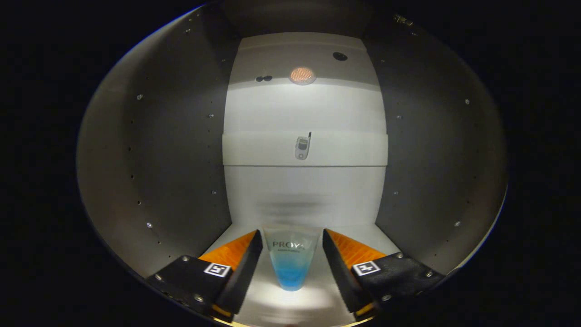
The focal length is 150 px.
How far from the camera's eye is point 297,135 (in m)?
0.260

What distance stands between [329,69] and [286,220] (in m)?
0.382

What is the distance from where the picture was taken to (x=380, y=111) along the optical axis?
0.822 ft

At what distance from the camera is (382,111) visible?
0.250 meters

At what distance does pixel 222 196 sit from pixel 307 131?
221 millimetres

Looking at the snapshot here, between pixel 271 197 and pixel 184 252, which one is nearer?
pixel 184 252

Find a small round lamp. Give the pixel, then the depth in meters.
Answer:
[302,75], 0.250 meters

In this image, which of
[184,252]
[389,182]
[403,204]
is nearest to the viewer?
[184,252]

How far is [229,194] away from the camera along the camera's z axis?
28.2cm

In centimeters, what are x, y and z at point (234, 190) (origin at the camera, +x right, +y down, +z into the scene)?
(-12.2, 4.9, 27.9)

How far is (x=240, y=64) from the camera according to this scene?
0.811 ft

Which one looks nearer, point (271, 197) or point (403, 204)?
point (403, 204)

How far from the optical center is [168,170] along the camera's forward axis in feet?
0.443

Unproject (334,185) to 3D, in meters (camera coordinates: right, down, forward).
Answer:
(0.074, 0.033, 0.269)

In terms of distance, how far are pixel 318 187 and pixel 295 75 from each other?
26.6 cm

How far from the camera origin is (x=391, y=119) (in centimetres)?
23.0

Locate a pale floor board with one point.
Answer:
(312, 295)

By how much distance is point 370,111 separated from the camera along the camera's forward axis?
25.1 cm

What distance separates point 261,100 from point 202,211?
255 mm
